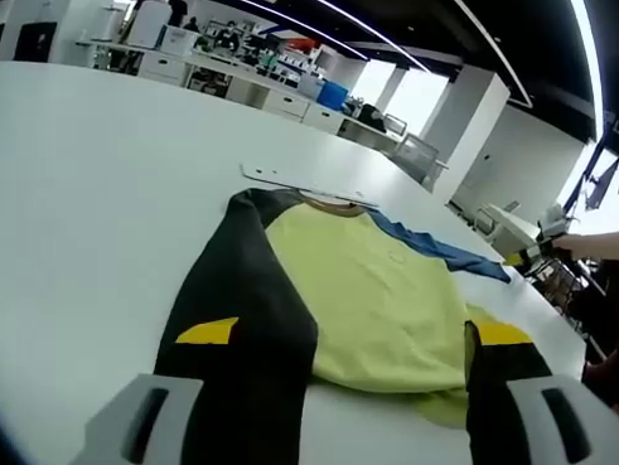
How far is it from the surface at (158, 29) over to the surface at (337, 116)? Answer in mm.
1896 mm
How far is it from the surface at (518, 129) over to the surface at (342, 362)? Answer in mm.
5347 mm
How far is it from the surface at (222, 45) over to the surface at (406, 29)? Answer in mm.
3969 mm
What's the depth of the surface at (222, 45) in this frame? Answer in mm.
4694 mm
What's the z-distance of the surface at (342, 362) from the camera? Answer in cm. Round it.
18 cm
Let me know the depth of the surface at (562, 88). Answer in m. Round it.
1.97 m
